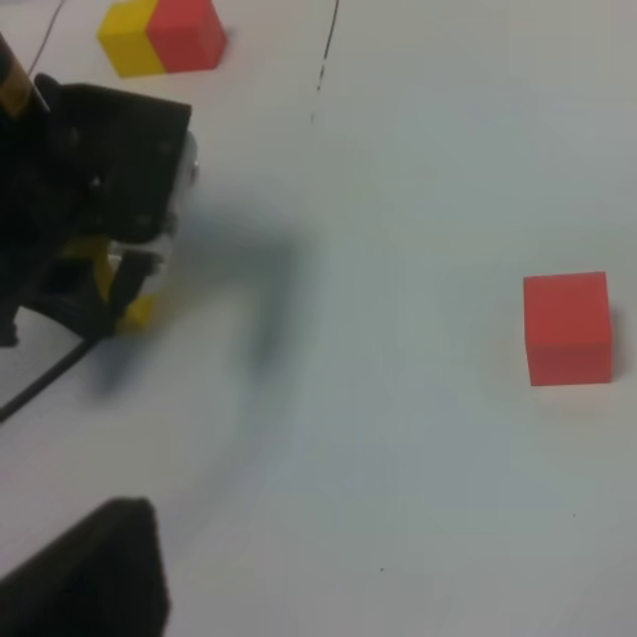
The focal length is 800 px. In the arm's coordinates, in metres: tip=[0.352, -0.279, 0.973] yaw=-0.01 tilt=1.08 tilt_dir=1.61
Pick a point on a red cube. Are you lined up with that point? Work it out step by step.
Red cube: at (567, 327)
Where the gripper would land if lowered straight down: below the picture
Error right in the picture ≈ 0.044 m
Error up in the picture ≈ 0.160 m
Picture right, in the arm's axes = (cos(yaw), sin(yaw)) = (cos(-0.01), sin(-0.01)) = (1.000, -0.010)
Picture up, in the arm's axes = (-sin(yaw), cos(yaw)) = (0.010, 1.000)
Move = error right * picture right + error up * picture up = 0.044 * (1.000, -0.010) + 0.160 * (0.010, 1.000) = (0.046, 0.160) m
New position = tip + move = (0.352, -0.279) + (0.046, 0.160) = (0.398, -0.119) m
Length of the move = sqrt(0.046^2 + 0.160^2) = 0.166 m
Lined up (within 0.02 m)? 0.166 >= 0.02, so no
